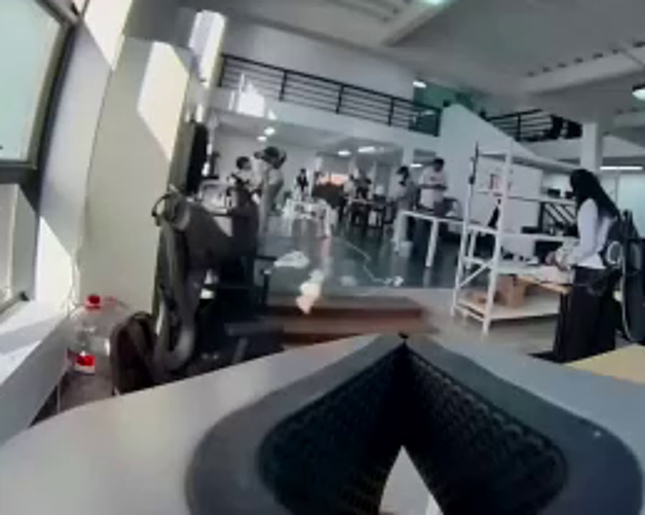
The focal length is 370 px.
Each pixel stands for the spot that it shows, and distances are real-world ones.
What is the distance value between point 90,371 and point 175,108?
4.520ft

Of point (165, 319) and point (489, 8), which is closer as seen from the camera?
point (165, 319)

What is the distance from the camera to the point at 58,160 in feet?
5.77

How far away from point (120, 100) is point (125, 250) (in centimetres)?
76.0

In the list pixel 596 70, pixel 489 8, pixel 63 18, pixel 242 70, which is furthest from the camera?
pixel 242 70

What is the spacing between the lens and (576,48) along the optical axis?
2.53 m

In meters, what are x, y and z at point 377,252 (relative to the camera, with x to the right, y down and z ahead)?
(0.723, -0.053, 5.066)

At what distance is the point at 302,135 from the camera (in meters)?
5.05

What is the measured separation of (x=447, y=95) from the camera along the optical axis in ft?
15.67

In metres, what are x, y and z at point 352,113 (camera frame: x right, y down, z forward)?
(0.370, -1.943, 4.838)

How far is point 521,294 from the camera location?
12.298 feet

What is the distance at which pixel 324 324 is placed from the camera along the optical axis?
122.76 inches

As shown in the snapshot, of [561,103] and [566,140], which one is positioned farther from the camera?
[566,140]

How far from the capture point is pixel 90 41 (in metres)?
1.64

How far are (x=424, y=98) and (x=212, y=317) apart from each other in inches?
166.23

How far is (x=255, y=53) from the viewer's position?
4.67 meters

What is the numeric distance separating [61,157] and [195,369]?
123.3 centimetres

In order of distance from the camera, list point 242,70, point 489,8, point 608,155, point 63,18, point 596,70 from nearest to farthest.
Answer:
point 63,18 → point 489,8 → point 596,70 → point 608,155 → point 242,70

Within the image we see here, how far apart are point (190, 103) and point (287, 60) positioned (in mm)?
3364

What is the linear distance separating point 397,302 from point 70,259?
268.5 centimetres

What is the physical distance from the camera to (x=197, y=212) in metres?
2.04

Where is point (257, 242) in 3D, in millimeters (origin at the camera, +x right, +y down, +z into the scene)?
(-360, -77, 2141)

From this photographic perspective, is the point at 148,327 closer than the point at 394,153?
Yes
